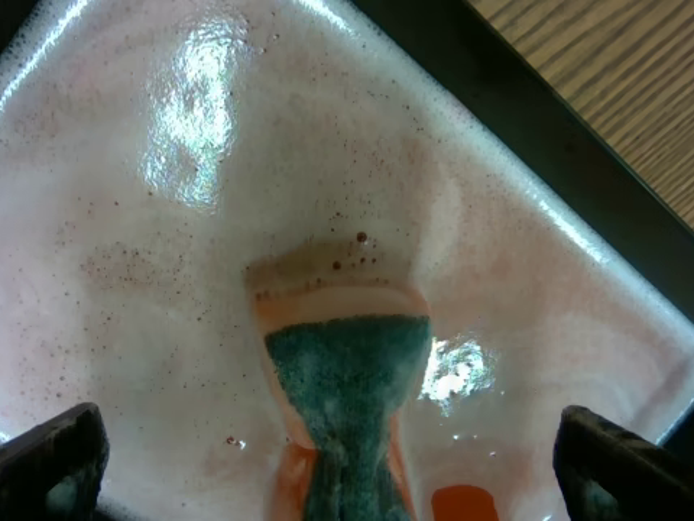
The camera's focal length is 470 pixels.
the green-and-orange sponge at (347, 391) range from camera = 11.9 centimeters
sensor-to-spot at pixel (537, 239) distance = 16.3 centimeters
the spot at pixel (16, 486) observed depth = 6.8 centimeters
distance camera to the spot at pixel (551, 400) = 17.5 centimeters
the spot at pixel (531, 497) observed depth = 18.2 centimeters
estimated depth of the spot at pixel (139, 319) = 14.4 centimeters
